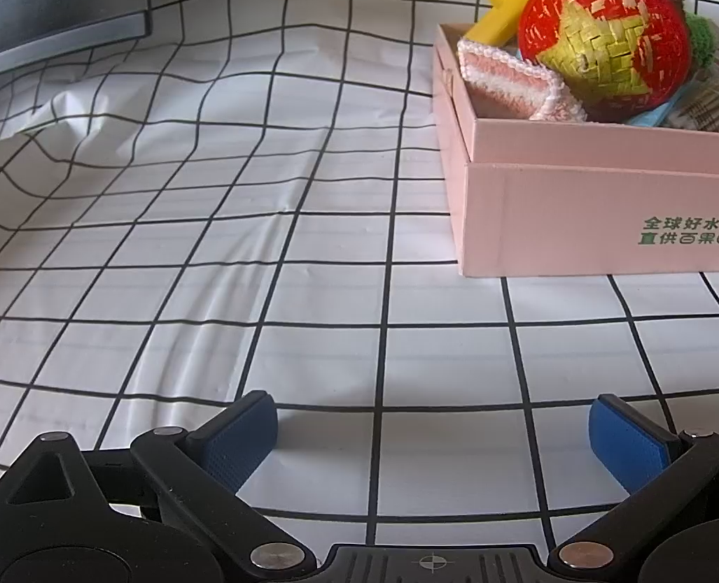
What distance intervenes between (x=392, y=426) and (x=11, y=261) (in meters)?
0.24

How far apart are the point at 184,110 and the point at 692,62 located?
31.4cm

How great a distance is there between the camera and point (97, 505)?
0.07 meters

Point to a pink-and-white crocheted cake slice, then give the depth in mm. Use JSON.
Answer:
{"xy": [516, 85], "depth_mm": 184}

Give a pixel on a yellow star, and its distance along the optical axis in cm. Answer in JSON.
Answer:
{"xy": [605, 40], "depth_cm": 16.8}

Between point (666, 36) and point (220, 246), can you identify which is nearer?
point (666, 36)

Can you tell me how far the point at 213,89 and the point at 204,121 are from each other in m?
0.02

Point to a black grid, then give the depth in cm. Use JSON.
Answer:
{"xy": [358, 263], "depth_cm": 22.5}

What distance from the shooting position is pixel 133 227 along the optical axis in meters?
0.27

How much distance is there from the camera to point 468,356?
0.18 metres

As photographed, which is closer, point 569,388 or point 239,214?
point 569,388

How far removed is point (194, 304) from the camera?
21.1cm

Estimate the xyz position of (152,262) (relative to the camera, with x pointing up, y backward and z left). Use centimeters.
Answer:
(1.3, -23.9, 10.1)

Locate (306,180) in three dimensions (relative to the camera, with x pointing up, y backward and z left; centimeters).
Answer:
(6.1, -28.5, 3.0)

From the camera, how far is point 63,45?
0.28m

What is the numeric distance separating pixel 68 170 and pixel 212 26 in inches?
5.89

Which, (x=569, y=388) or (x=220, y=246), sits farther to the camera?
(x=220, y=246)

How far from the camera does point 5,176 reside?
295mm

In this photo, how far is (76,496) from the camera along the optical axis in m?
0.07

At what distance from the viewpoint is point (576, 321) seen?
187 millimetres
